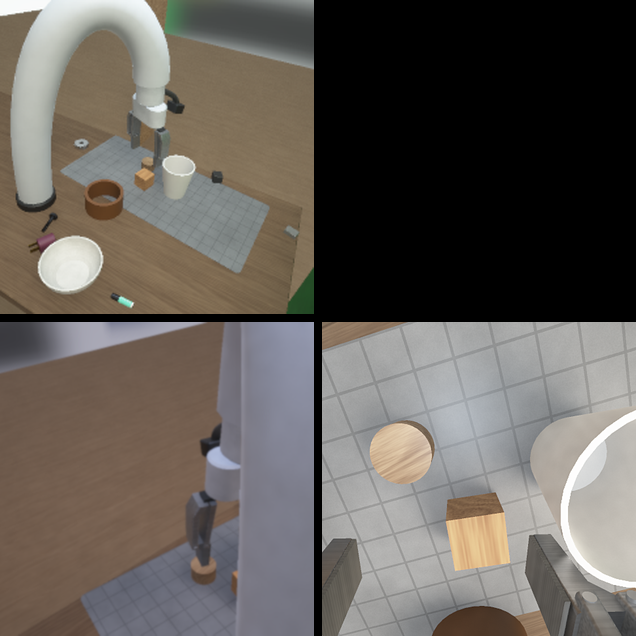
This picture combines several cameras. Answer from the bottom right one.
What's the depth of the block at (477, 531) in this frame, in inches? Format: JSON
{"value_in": 6.7}
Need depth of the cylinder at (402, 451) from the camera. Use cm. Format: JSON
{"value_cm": 16.4}
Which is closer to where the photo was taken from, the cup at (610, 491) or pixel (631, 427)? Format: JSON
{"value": "pixel (631, 427)"}
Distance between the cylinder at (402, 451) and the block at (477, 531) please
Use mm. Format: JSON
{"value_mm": 70}
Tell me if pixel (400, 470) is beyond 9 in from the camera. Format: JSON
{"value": false}
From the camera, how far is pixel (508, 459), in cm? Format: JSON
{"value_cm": 19.6}
